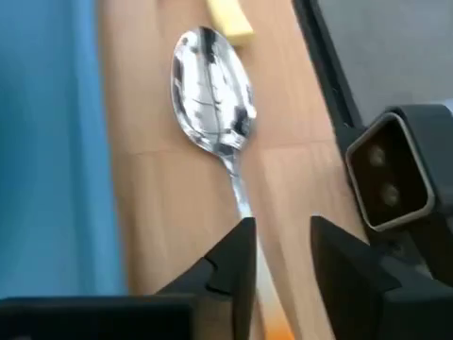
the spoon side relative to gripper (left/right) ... Left.
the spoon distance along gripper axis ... 5.9 cm.
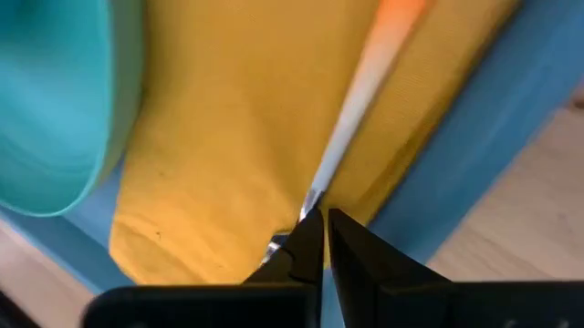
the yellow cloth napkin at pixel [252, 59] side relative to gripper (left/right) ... Left.
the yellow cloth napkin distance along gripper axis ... 1.4 cm.
